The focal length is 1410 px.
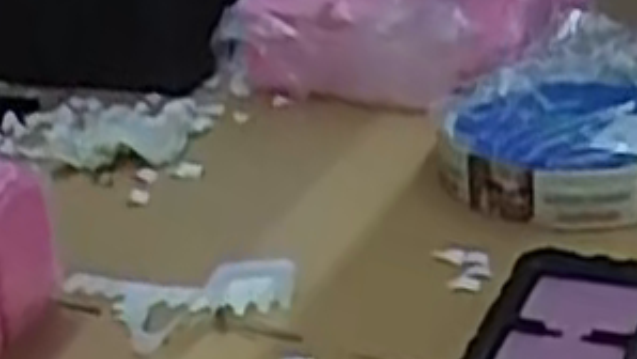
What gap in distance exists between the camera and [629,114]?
106.7 cm

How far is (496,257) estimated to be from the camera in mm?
1034

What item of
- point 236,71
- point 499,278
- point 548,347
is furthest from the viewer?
point 236,71

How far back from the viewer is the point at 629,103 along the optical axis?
41.98 inches

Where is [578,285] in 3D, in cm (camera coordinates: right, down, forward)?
(18.1, 7.3, 97.1)

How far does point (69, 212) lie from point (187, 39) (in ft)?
0.540

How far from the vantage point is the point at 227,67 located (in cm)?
114.5

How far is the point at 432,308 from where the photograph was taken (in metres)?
1.001

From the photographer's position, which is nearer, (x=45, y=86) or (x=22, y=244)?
(x=22, y=244)

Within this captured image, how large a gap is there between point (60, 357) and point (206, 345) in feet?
0.322

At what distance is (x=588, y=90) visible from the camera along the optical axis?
107.7 centimetres

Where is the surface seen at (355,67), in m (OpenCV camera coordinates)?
(0.029, -0.087, 1.098)

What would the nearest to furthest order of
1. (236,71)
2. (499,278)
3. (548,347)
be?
(548,347) < (499,278) < (236,71)

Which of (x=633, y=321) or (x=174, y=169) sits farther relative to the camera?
(x=174, y=169)

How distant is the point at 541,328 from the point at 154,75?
1.320ft

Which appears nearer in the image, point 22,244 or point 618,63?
point 22,244

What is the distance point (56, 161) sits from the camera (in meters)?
1.131

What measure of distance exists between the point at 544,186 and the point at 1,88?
467 mm

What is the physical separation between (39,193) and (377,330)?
0.247m

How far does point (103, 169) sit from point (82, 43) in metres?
0.109

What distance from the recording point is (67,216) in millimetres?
1108

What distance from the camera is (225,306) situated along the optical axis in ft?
3.280

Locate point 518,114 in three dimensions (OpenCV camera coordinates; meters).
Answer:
(0.152, -0.050, 1.069)
